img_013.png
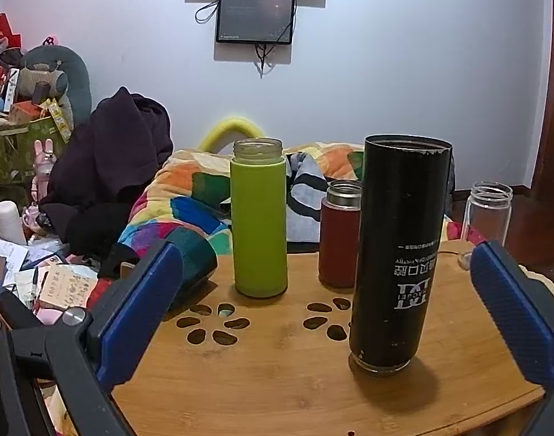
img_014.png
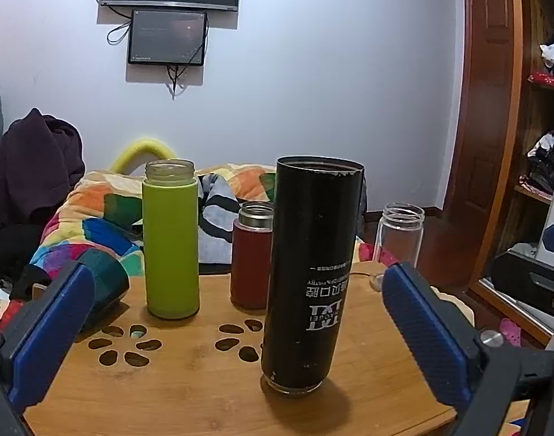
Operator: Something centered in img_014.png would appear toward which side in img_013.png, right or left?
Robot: Right.
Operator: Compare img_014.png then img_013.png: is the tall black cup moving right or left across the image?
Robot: Right.
